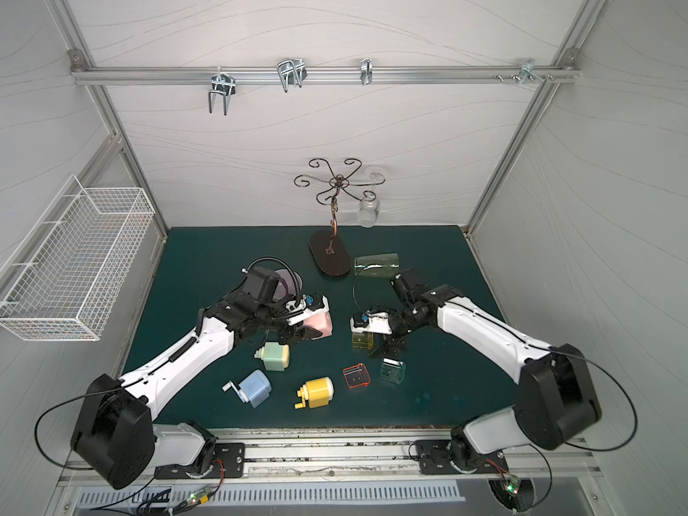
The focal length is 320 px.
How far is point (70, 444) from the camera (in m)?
0.435
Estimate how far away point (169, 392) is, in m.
0.469
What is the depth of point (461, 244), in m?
1.217
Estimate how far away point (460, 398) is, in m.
0.845
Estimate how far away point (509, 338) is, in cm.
50.5
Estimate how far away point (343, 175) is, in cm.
91.5
